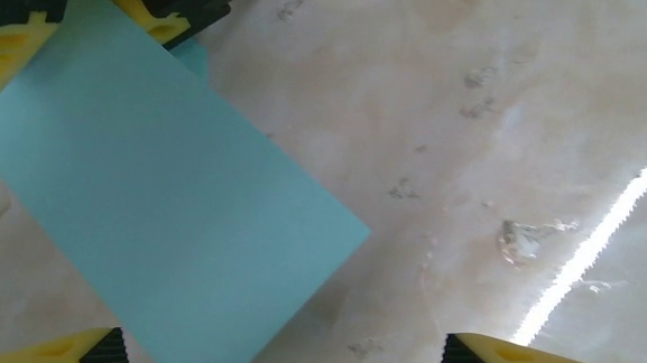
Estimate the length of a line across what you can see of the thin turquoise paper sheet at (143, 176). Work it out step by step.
Actual size: about 6.1 cm
Edge pixels: (65, 255), (221, 99)
Size in pixels = sqrt((221 - 65)^2 + (255 - 99)^2) = 221 px
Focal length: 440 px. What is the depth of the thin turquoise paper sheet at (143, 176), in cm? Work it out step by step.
Depth = focal length * actual size / size in pixels = 440 * 6.1 / 221 = 12.1 cm
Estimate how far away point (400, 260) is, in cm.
15.1
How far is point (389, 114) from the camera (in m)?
0.15
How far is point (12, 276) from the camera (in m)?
0.18
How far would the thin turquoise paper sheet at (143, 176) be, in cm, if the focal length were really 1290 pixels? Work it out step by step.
Depth = focal length * actual size / size in pixels = 1290 * 6.1 / 221 = 35.6 cm
